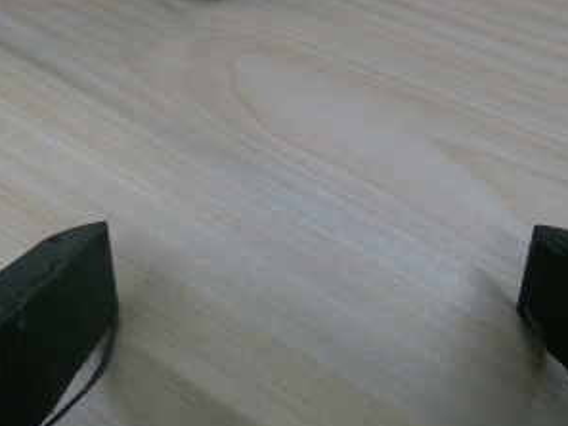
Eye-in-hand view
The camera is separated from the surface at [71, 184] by one hundred thirteen millimetres.
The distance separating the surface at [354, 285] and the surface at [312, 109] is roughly fifty-five millimetres.
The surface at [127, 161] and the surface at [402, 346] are eighty-seven millimetres apart.
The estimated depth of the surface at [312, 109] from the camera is one hundred twenty-six millimetres.
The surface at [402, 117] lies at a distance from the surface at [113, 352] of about one hundred one millimetres.
